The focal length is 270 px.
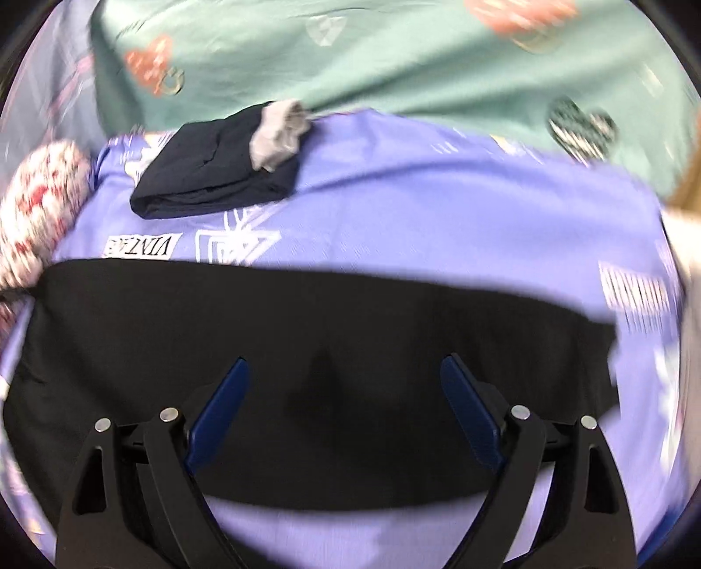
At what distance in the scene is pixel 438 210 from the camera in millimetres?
227

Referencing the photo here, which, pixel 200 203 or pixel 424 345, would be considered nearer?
pixel 424 345

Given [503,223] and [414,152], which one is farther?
[414,152]

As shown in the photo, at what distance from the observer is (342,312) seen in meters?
0.18

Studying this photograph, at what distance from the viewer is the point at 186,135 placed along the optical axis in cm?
28.9

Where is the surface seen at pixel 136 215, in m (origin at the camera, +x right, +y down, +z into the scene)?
(-0.294, -0.099, 0.283)

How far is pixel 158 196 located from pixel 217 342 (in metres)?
0.22

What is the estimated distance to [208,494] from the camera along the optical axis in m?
0.11

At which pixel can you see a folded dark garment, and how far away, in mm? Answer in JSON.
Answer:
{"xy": [215, 175], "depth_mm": 246}

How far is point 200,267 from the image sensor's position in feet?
0.71

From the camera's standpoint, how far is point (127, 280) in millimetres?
214

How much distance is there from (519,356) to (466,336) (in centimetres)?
4.3

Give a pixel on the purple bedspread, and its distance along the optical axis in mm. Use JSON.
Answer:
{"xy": [438, 210], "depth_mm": 227}

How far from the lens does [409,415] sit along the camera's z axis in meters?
0.14

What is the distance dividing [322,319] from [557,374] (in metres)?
0.17

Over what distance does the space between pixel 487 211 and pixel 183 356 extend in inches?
11.10

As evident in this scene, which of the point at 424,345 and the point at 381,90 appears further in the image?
the point at 381,90

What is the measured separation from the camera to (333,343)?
16.8cm

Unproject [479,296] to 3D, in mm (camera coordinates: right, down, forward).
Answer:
(97, 8, 182)
